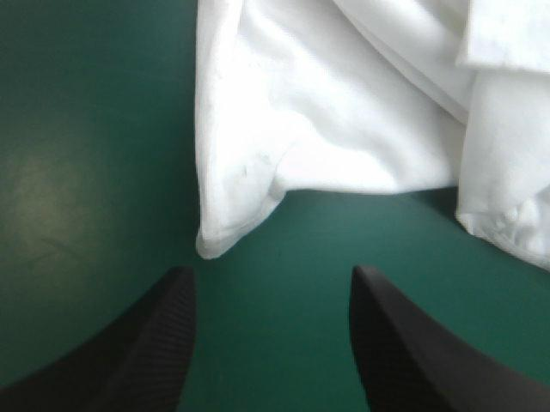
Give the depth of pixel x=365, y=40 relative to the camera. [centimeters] ~19.7 centimeters.
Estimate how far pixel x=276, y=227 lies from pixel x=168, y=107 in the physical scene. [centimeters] ~7.5 centimeters.
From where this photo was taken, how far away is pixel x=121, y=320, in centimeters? ~8.7 centimeters.
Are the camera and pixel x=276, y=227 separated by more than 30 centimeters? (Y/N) N.
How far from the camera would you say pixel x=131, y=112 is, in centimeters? ~19.1 centimeters.
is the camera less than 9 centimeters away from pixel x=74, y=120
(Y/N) N.
